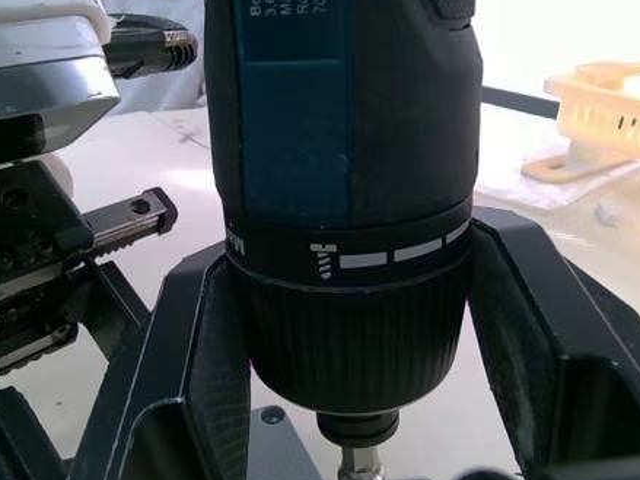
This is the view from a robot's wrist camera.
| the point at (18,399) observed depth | 0.117 meters. |
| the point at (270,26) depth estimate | 0.065 meters. |
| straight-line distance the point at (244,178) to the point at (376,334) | 0.028 meters. |
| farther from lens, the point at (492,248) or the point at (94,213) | The point at (94,213). |
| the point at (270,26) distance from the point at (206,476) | 0.052 meters. |
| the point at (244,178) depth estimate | 0.073 meters. |
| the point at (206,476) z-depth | 0.064 meters. |
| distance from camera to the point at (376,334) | 0.079 meters. |
